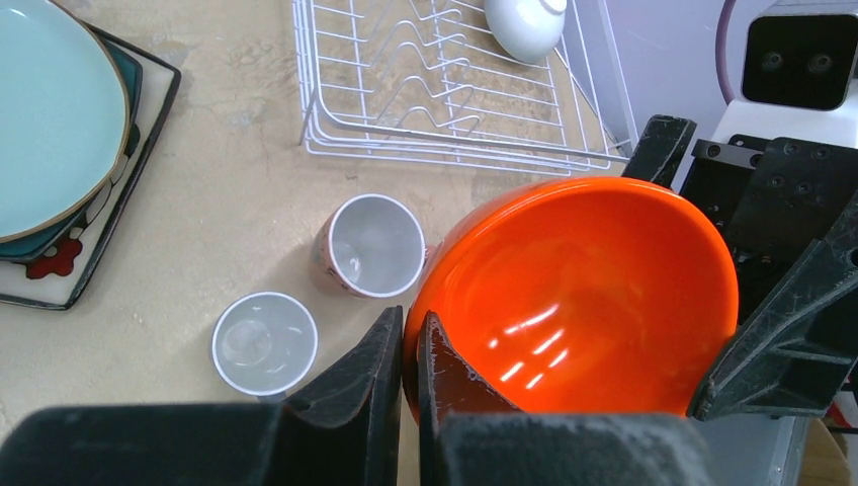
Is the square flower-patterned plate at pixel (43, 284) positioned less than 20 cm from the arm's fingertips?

No

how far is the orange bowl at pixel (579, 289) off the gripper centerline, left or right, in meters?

right: 0.064

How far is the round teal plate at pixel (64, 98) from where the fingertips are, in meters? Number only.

0.322

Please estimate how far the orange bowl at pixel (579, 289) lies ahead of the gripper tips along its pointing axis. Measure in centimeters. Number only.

2.1

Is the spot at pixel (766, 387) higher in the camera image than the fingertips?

No

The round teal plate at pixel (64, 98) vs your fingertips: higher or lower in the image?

Higher

